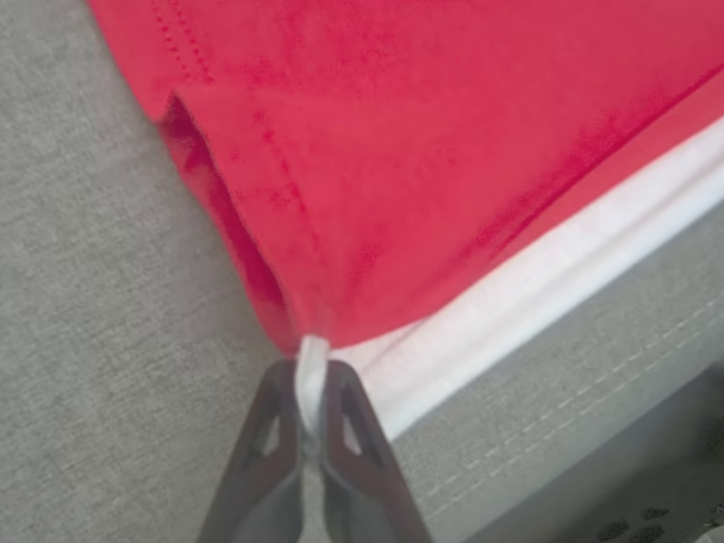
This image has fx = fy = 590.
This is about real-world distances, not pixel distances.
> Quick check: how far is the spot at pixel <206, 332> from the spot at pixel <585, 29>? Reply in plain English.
distance from the spot at pixel <206, 332> to the spot at pixel <585, 29> is roughly 4.3 inches
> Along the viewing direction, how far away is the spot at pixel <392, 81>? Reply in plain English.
The spot at pixel <392, 81> has a depth from the camera of 5.1 inches.
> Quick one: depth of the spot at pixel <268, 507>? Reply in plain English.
Measured from the camera, the spot at pixel <268, 507> is 2.8 inches away.
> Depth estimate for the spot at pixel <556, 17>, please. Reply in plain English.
The spot at pixel <556, 17> has a depth from the camera of 5.5 inches.
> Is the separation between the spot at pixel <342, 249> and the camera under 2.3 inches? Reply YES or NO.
NO
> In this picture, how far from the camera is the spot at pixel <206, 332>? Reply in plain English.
In this image, the depth of the spot at pixel <206, 332> is roughly 4.6 inches.
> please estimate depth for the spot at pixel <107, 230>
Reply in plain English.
From the lens, the spot at pixel <107, 230> is about 4.5 inches away.
